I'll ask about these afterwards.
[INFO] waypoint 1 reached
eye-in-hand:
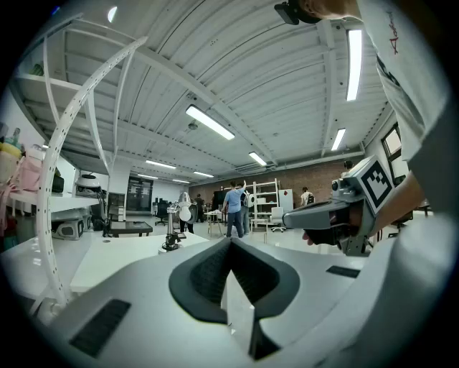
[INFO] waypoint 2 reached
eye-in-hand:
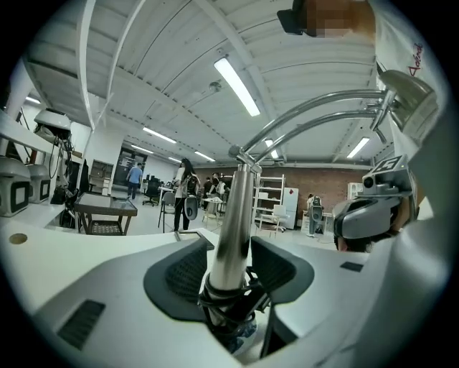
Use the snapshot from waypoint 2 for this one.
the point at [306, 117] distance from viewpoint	1.91 m
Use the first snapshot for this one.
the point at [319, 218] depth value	0.12 m
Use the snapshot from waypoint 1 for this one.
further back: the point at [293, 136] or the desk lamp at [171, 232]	The point at [293, 136]
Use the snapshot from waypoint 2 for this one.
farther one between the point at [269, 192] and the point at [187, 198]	The point at [269, 192]
